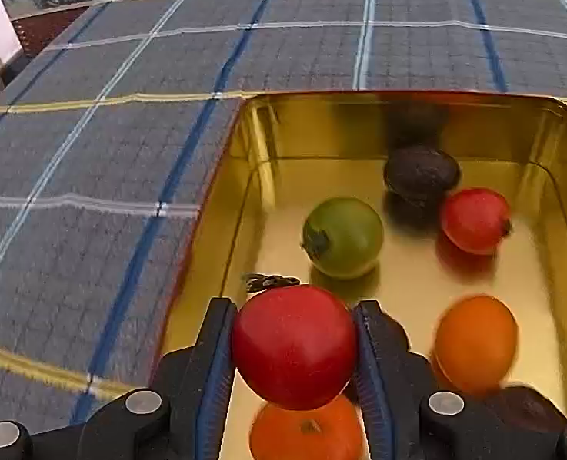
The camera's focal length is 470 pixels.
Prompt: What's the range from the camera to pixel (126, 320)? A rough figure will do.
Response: 22 centimetres

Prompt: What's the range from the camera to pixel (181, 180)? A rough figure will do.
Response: 28 centimetres

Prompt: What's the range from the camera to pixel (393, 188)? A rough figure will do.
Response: 23 centimetres

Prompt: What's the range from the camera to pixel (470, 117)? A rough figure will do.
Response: 23 centimetres

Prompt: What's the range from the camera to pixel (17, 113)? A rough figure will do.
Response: 36 centimetres

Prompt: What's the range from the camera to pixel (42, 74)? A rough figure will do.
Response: 40 centimetres

